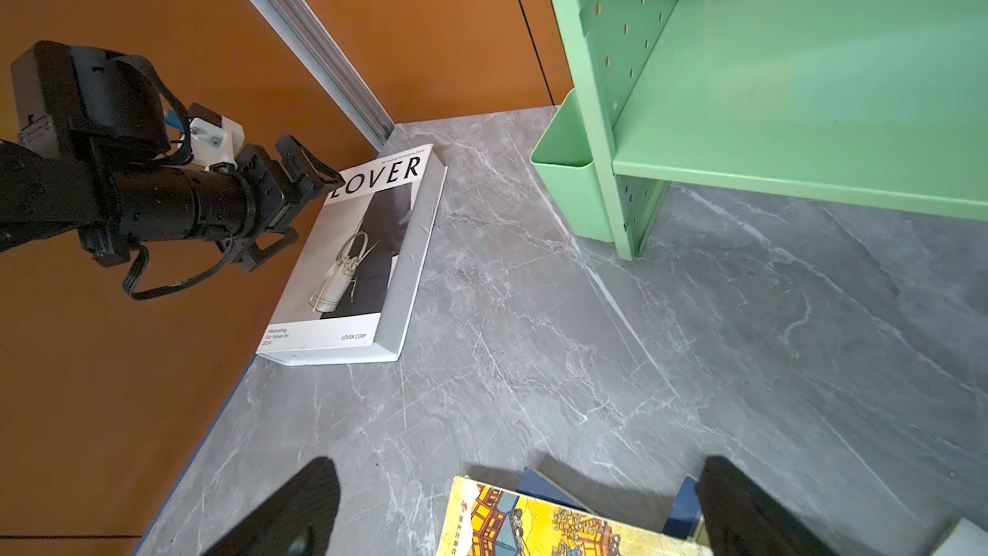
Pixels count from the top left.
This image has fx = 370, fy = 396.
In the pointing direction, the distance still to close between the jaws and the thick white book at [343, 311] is 27.0 cm.
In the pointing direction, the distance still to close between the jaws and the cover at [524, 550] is 7.7 cm.
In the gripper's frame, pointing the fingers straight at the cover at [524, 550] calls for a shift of 0.7 cm right and 18.0 cm down.
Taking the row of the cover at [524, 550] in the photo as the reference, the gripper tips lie above it.
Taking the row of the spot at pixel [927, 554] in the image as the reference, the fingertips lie above it.
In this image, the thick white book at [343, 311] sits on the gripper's left.
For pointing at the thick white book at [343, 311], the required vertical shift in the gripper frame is down.
